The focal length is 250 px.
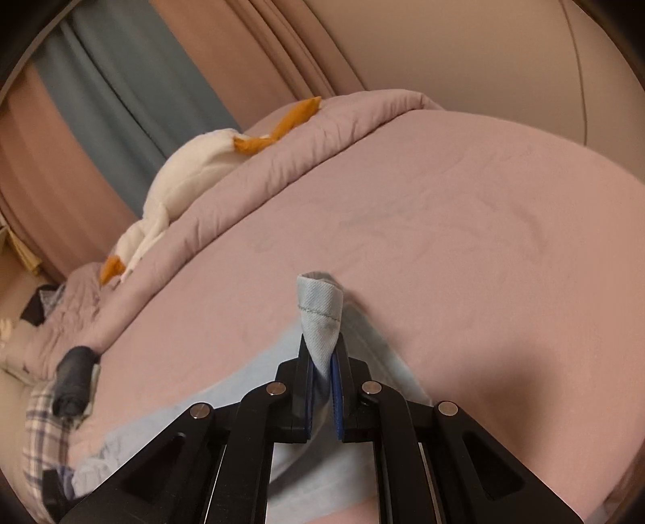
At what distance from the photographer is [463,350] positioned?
0.14 meters

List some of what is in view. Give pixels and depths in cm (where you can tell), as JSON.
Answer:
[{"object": "folded pink quilt", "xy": [323, 137], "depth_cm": 48.7}, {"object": "plaid cloth", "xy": [44, 427]}]

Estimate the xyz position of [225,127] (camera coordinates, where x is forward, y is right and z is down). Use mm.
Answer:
(1058, -493, -766)

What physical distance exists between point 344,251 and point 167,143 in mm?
1242

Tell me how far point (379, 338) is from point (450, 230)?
0.12m

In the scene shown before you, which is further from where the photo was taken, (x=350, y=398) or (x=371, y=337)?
(x=371, y=337)

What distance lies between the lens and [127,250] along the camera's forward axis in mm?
677

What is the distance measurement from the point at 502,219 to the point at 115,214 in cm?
162.5

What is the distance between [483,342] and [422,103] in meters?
0.60

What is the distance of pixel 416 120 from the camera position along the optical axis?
414 mm

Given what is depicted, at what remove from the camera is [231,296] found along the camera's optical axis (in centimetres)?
32.3

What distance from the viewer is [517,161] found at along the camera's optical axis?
20.3 cm

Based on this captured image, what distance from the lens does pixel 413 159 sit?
0.31 metres

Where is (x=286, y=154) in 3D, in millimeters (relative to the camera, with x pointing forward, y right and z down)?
(496, -75, -266)

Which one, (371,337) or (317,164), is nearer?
(371,337)

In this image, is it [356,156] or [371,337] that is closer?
[371,337]

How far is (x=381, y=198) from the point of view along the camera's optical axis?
28.9 cm

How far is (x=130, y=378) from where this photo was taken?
344mm
